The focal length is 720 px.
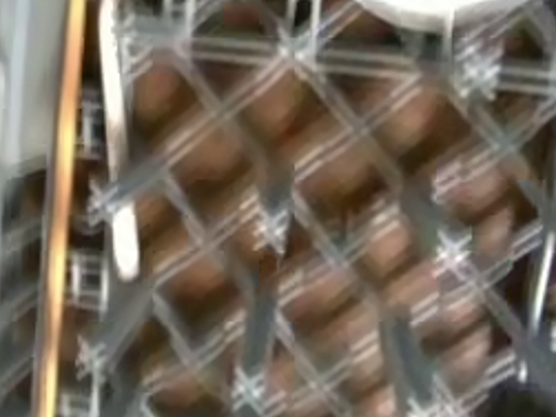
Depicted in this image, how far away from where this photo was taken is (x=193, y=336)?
318mm

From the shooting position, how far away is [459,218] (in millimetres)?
315

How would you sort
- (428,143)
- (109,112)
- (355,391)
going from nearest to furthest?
(109,112) < (428,143) < (355,391)

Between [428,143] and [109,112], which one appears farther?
[428,143]

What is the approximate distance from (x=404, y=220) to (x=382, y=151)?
0.03 meters

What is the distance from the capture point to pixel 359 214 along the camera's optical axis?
12.46 inches

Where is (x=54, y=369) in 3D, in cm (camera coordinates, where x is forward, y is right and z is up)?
(31.9, -10.1, -7.3)

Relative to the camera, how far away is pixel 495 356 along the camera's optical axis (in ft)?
1.04

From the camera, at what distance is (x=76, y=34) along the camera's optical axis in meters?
0.29

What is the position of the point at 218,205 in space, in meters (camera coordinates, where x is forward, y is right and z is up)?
(0.318, -0.027, 0.002)

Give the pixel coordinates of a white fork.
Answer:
(116, 218)

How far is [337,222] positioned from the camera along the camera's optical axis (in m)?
0.32

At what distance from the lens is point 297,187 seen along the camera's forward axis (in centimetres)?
31.4

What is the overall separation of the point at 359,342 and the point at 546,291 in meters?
0.08

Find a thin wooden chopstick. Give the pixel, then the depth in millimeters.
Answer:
[60, 198], 298 millimeters

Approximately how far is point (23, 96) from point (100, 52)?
3.8 centimetres

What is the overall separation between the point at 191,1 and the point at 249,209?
9.2cm

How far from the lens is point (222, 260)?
0.32 metres

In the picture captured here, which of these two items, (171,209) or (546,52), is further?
(171,209)
